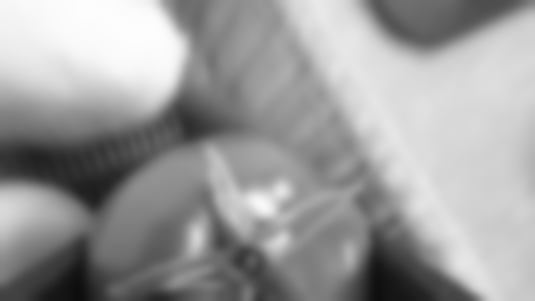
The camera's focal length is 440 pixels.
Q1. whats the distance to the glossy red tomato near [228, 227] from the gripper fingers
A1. 17 mm

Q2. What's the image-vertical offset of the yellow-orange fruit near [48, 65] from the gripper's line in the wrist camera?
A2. 42 mm up

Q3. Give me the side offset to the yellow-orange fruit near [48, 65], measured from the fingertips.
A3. 62 mm left

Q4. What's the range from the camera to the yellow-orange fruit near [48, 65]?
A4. 150 mm

